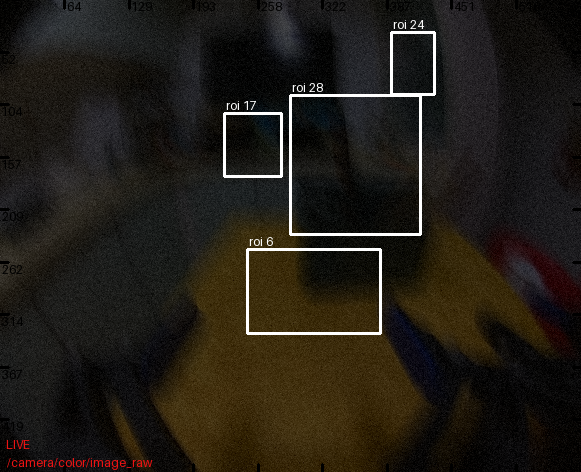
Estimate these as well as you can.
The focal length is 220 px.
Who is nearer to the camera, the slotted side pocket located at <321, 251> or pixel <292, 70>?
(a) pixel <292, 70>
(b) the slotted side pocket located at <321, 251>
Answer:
(b)
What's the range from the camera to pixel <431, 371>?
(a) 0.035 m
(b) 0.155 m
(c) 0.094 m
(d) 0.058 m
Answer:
(d)
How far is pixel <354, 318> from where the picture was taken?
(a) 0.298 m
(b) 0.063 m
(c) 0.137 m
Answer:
(a)
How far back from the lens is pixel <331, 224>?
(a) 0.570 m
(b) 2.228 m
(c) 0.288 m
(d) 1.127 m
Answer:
(c)
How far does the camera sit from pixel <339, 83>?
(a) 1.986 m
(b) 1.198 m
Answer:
(b)
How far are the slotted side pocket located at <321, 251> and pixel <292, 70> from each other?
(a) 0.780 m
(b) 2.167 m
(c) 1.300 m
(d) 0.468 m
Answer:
(c)
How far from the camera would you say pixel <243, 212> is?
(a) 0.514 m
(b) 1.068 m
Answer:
(b)
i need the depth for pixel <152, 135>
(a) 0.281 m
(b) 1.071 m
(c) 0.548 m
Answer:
(b)
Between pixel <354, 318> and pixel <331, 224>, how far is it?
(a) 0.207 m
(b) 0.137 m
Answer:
(b)
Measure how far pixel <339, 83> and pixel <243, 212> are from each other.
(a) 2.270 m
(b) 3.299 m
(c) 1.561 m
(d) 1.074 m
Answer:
(d)
